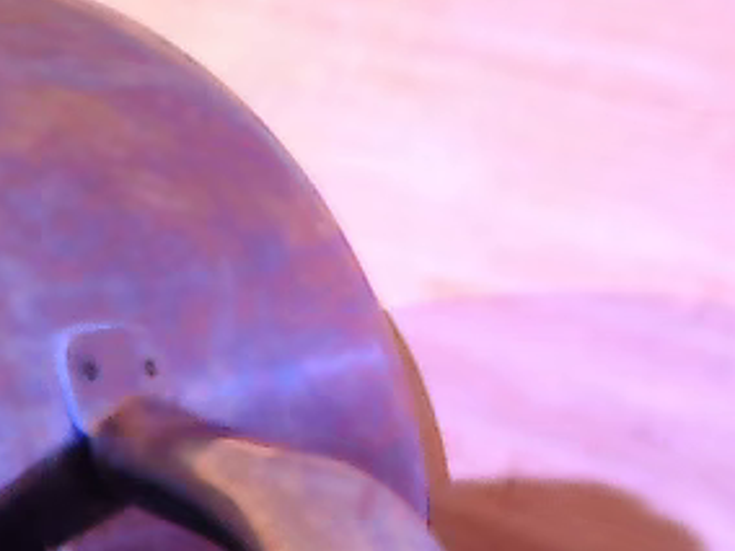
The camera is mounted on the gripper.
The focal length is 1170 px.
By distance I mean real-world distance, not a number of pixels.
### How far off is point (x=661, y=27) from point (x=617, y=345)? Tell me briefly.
distance from point (x=617, y=345) to point (x=661, y=27) is roughly 4.1 in

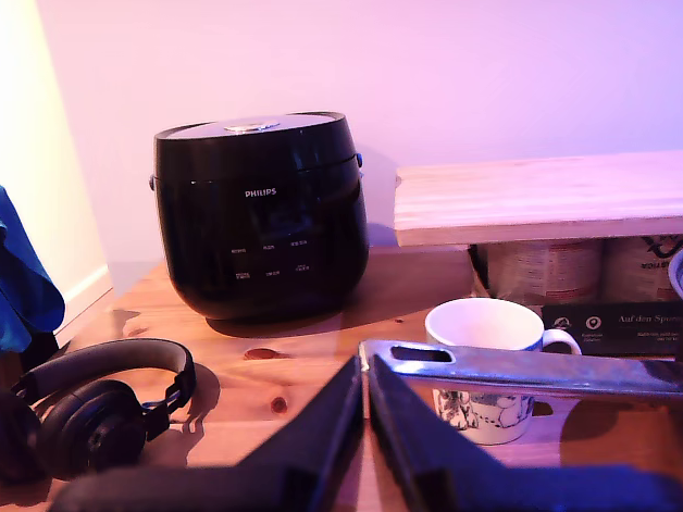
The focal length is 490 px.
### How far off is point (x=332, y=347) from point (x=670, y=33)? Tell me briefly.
distance from point (x=670, y=33) to point (x=332, y=347) is roughly 23.3 in

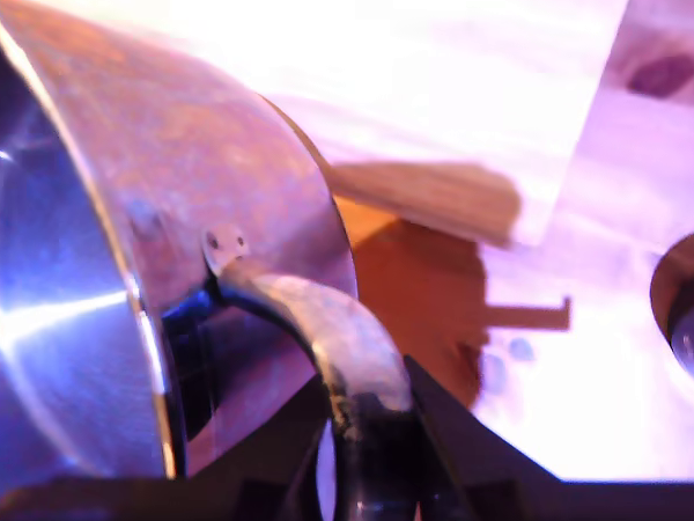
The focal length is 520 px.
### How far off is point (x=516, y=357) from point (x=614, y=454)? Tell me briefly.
distance from point (x=614, y=454) to point (x=516, y=357) is roughly 3.1 in

